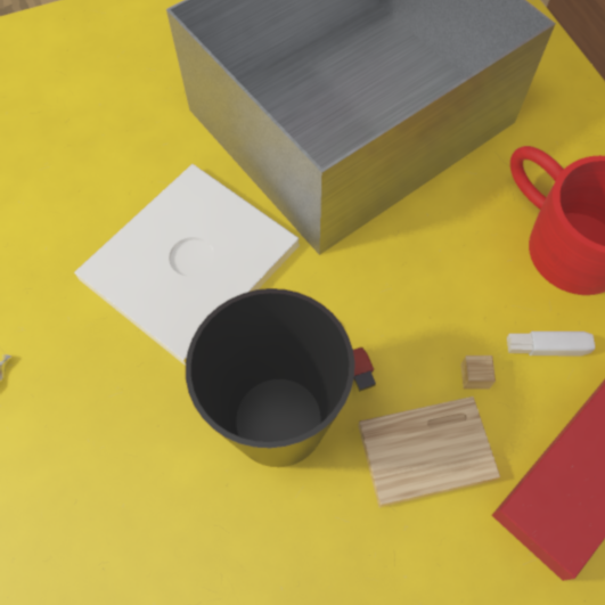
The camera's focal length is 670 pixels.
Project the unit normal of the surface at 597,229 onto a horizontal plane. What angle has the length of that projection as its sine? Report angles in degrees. 0
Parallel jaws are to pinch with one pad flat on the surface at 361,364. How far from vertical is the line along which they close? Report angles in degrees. 1
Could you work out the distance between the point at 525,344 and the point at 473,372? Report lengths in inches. 2
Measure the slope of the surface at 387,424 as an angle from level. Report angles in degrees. 0
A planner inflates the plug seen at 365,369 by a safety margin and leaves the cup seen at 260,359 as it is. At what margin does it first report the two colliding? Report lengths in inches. 1
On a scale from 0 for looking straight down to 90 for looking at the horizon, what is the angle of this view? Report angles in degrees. 26
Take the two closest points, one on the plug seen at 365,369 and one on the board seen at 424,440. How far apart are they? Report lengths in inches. 1
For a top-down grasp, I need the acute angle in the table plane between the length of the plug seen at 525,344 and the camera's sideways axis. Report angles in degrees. 1
